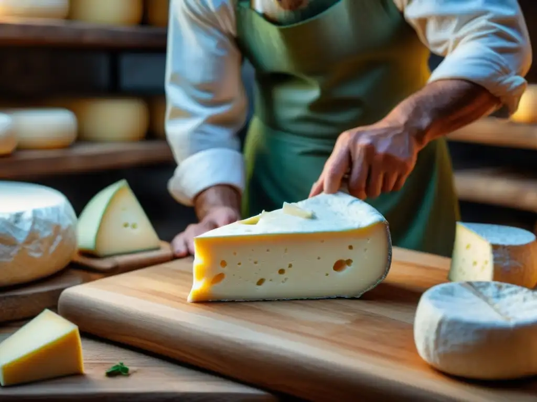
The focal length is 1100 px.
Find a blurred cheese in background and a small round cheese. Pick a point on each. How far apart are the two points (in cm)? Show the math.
Blurred cheese in background: at (43, 127), depth ≈ 200.2 cm
Small round cheese: at (111, 119), depth ≈ 219.5 cm
Gap in the image plane ≈ 10.1 cm
Depth gap = 219.5 - 200.2 = 19.3 cm
Total distance = √(gap in the image plane² + depth gap²) = √(10.1² + 19.3²) = 21.8 cm
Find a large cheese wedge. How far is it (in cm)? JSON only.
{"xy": [296, 253], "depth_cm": 132.6}
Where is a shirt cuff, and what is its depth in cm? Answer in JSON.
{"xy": [483, 72], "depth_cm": 140.2}
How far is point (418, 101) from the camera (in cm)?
140.4
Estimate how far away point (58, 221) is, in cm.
138.7
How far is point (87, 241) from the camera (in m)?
1.516
